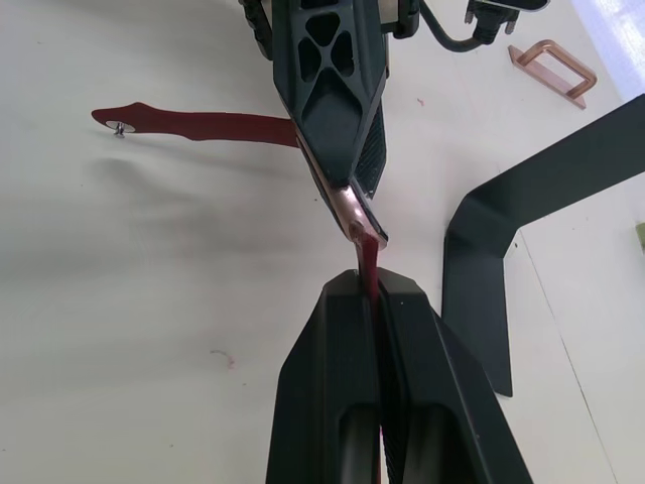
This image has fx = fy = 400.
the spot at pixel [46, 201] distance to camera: 0.143m
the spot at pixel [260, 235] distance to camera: 0.182m
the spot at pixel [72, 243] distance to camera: 0.142m
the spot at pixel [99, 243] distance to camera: 0.146m
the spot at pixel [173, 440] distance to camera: 0.134m
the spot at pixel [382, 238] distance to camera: 0.086m
